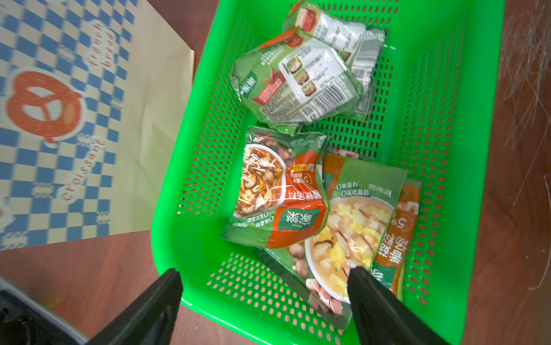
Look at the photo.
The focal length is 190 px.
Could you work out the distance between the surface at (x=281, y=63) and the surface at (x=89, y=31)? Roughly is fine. Straight line: 19 cm.
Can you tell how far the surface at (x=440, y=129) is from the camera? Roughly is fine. 18 cm from the camera.
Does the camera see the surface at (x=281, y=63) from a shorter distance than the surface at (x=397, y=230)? no
